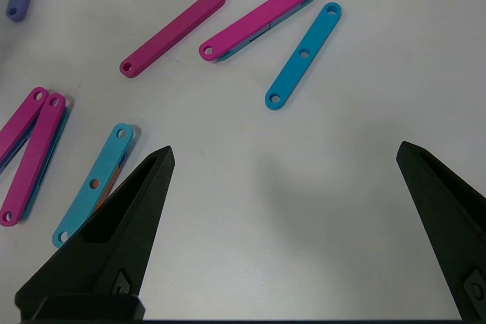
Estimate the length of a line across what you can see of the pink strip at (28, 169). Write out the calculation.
Physical size ≈ 12.9 cm
Endpoints: (6, 226), (59, 94)
Apparent size = √((59 - 6)² + (226 - 94)²) = 142 px
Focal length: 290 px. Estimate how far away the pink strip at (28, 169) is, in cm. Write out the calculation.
Depth = focal length × physical size / apparent size = 290 × 12.9 / 142 = 26.3 cm
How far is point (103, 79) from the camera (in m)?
0.292
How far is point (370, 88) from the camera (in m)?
0.256
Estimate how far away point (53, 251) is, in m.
0.258
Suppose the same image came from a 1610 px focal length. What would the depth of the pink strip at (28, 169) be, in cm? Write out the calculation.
Depth = focal length × physical size / apparent size = 1610 × 12.9 / 142 = 146.3 cm
